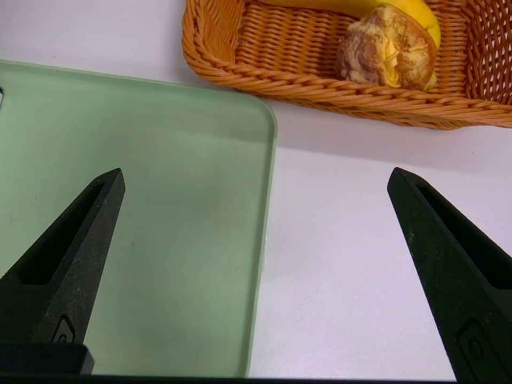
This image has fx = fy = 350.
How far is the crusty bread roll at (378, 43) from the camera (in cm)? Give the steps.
True size ≈ 6.9 cm
Edges: (344, 39), (436, 52)
Size in pixels = sqrt((436 - 344)^2 + (52 - 39)^2) = 93 px
Depth = focal length * true size / size in pixels = 350 * 6.9 / 93 = 26.0 cm
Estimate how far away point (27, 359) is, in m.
0.054
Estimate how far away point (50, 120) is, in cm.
32.5
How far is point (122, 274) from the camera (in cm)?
29.4
